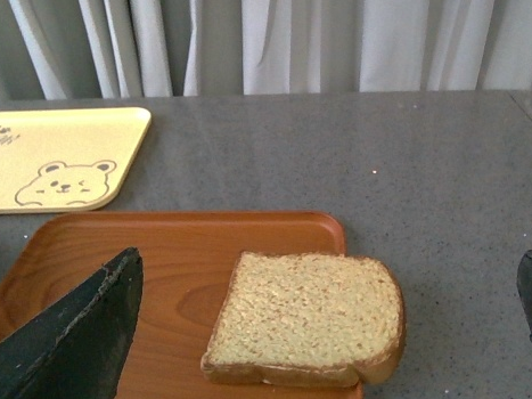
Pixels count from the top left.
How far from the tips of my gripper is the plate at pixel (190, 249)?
~35.9 centimeters.

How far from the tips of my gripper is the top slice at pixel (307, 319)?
~26.0 centimeters.

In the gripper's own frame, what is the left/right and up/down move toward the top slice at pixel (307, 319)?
Right 0.2 centimeters, down 20.5 centimeters.

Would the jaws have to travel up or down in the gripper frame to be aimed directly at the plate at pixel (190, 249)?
Down.

